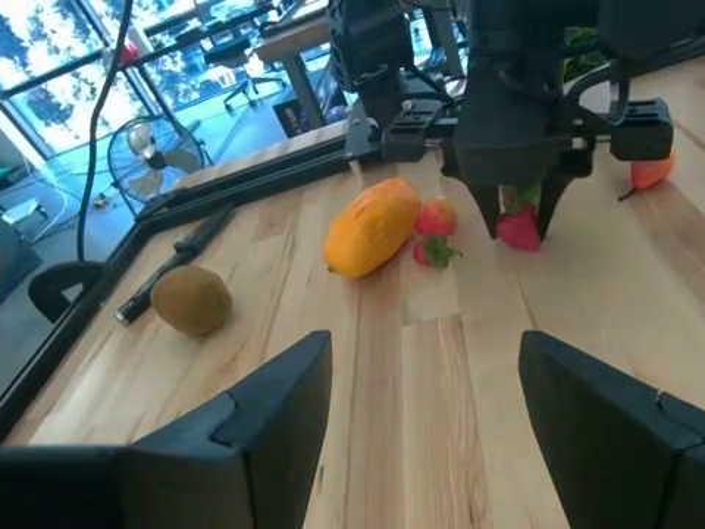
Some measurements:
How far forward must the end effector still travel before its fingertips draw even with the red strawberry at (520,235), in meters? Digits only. 0.245
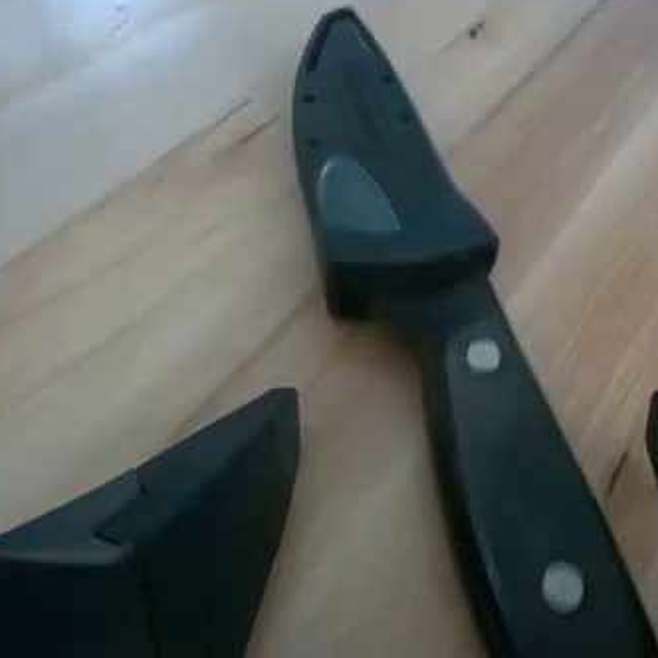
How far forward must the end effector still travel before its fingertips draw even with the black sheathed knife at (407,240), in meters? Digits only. 0.018
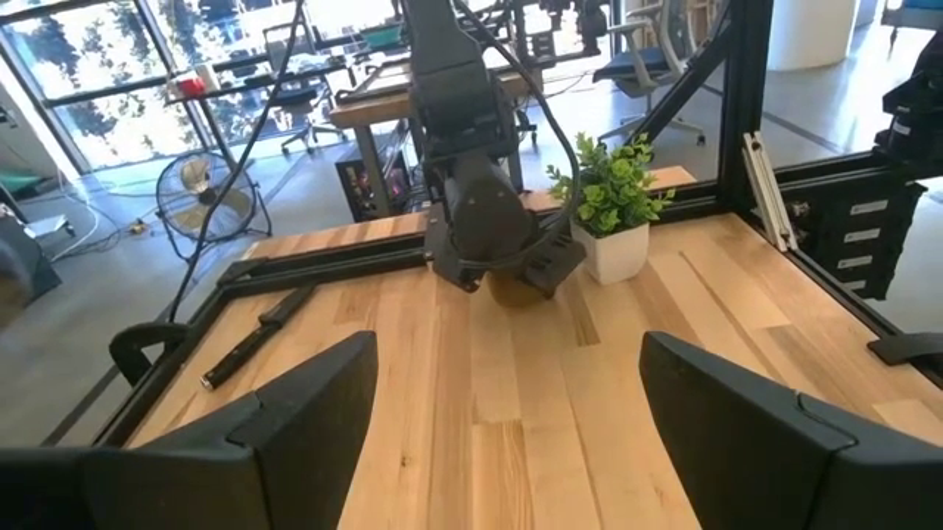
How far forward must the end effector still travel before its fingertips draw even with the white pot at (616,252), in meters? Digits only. 0.399
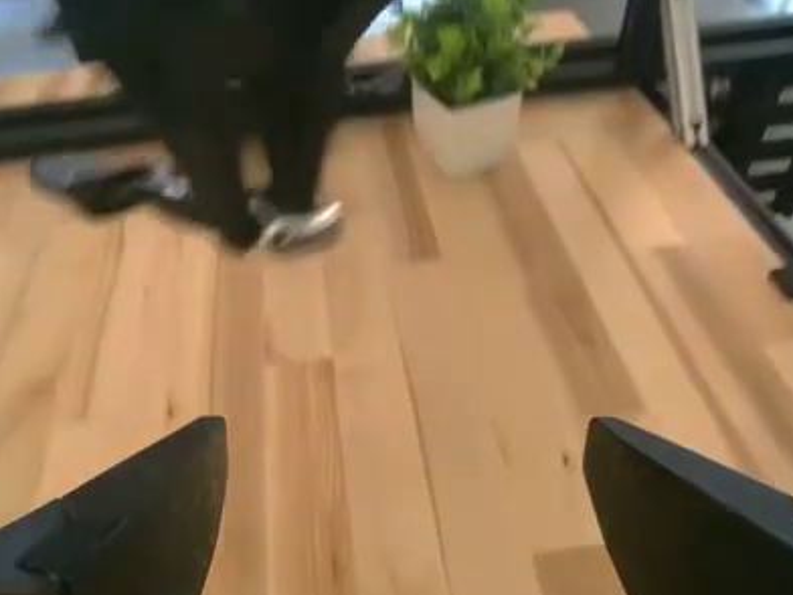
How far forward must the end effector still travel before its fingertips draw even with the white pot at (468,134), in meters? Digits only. 0.430
